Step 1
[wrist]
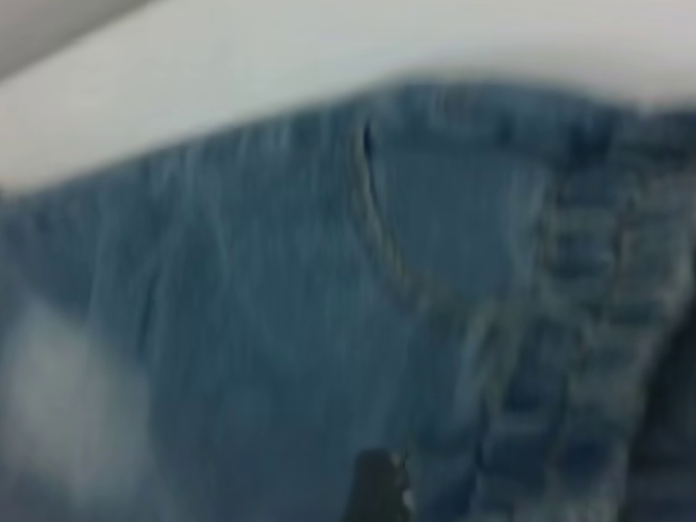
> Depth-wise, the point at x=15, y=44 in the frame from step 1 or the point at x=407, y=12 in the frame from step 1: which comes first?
point at x=407, y=12 in the frame from step 1
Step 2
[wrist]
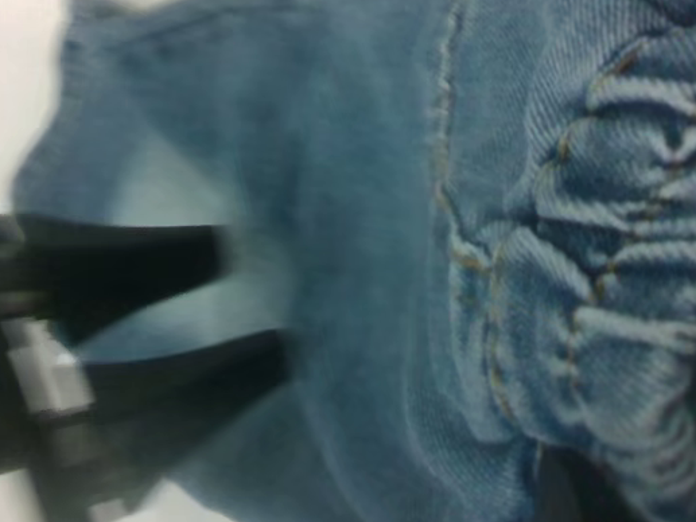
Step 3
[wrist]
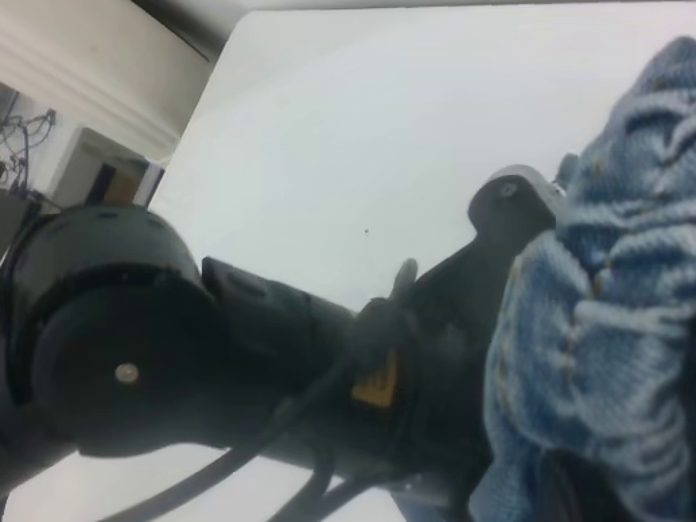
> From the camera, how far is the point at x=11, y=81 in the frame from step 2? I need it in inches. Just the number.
24.2
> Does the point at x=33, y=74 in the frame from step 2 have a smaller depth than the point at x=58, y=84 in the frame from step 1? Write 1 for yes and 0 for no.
0
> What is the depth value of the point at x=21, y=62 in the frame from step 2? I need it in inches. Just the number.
23.6
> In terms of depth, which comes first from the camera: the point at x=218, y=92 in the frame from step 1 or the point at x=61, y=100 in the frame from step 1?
point at x=218, y=92 in the frame from step 1
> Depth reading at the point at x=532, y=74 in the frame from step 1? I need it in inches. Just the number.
10.2
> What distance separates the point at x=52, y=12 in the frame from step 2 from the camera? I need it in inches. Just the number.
21.6
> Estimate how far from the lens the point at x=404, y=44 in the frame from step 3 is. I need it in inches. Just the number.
25.1
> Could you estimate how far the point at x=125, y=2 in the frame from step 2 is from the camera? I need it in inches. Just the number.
18.3
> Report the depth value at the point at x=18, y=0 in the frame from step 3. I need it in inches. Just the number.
33.1
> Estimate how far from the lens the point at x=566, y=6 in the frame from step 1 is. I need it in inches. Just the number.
9.9
